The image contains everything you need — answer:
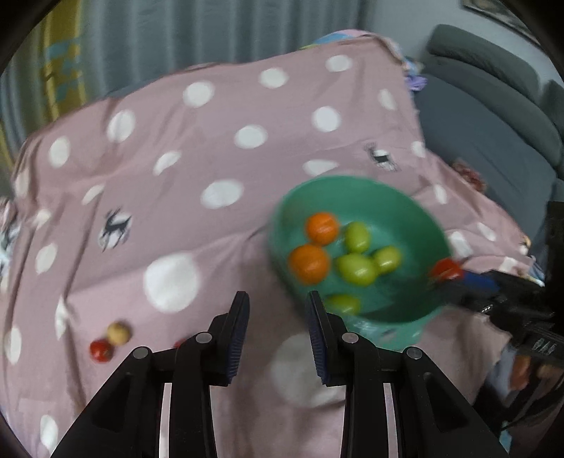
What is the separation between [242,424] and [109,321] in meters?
0.190

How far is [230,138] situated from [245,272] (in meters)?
0.353

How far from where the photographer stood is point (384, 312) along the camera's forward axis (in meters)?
0.221

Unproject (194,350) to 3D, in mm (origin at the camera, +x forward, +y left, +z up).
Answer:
(69, 32, -41)

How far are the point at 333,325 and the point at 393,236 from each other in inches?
9.57

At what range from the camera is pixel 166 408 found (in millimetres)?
133

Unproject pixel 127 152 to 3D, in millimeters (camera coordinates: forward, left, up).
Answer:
(384, 356, 206)

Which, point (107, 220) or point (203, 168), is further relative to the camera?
point (203, 168)

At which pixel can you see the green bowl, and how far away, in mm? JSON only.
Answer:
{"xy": [352, 181], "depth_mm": 273}

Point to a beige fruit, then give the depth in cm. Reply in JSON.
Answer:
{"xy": [119, 332], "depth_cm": 17.2}

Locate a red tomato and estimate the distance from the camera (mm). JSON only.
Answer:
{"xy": [446, 269], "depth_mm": 119}

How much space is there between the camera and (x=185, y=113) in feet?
1.350

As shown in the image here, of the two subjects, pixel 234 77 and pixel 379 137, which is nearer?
pixel 234 77

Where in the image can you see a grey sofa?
[494, 123]

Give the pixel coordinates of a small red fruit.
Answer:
(100, 349)

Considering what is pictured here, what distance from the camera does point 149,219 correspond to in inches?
11.97

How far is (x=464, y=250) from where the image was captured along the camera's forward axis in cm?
30.9

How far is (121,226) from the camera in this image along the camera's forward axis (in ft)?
0.953

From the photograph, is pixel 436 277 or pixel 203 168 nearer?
pixel 436 277

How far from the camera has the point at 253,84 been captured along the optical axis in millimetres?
447

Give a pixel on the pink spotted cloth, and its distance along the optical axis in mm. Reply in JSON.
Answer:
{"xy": [211, 140], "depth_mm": 439}

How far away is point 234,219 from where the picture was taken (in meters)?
0.312

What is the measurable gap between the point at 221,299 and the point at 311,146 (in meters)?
0.399
